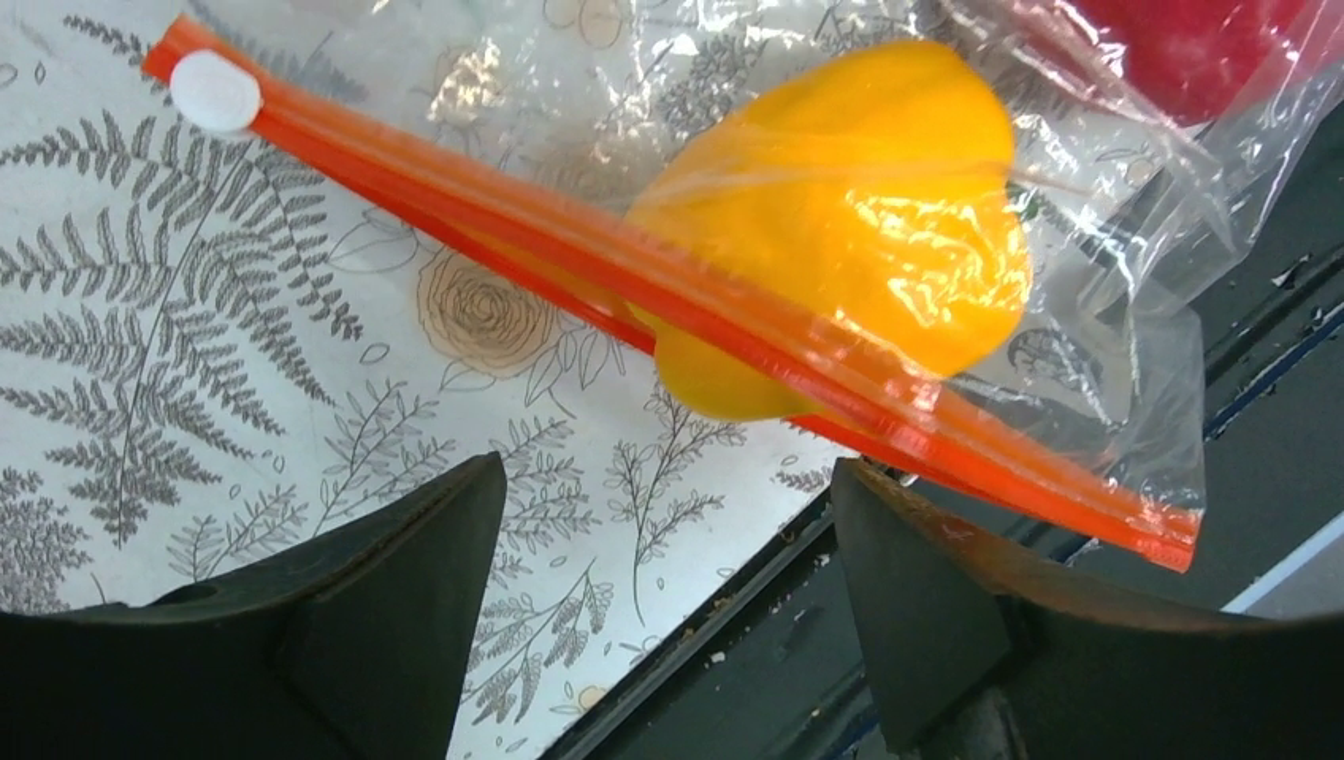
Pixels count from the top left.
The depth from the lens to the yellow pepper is 13 cm.
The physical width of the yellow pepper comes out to 7 cm.
